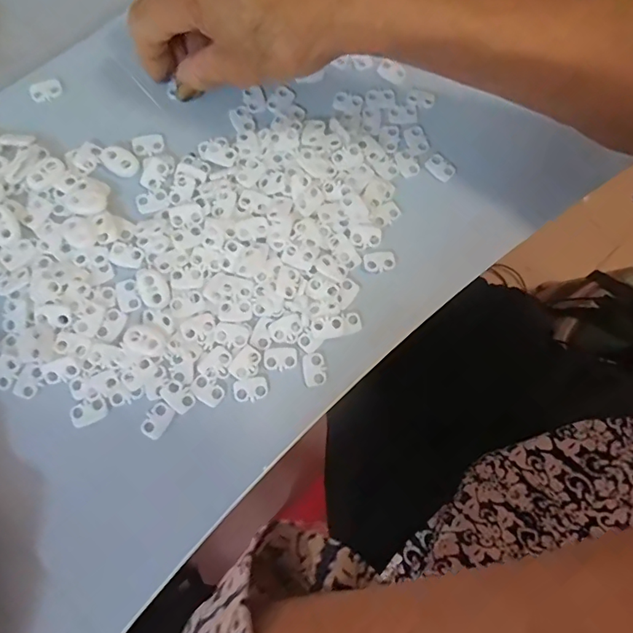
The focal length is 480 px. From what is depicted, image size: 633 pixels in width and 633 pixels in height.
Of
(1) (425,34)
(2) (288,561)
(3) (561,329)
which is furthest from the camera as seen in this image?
(3) (561,329)

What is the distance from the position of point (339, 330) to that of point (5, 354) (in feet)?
0.581

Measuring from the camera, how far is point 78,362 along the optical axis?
0.251m

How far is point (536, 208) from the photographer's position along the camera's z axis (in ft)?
0.985

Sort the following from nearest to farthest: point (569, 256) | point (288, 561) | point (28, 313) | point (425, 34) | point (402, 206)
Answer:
point (288, 561)
point (425, 34)
point (28, 313)
point (402, 206)
point (569, 256)

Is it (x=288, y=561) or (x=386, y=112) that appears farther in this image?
(x=386, y=112)

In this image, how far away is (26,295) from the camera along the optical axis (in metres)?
0.257

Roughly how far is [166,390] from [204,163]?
0.133 m

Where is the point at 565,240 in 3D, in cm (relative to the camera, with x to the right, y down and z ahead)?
(55.6, -16.9, 106.3)

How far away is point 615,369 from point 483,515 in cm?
42.0

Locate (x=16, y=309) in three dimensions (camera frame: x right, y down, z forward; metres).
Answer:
(-0.161, -0.004, 0.255)

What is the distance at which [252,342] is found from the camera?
0.862 ft

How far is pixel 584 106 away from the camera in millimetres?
227

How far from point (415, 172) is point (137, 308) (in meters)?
0.182

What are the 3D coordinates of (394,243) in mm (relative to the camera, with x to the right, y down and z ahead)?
(46, -43, 280)

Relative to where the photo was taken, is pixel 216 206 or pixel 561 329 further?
pixel 561 329

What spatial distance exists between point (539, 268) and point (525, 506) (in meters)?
0.903

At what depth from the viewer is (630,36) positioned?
0.649ft

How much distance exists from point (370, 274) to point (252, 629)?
18.7 centimetres

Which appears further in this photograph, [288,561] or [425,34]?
[425,34]

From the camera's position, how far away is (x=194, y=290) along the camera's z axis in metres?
0.265

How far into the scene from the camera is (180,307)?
0.858ft

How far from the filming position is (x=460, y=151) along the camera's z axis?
29.6cm
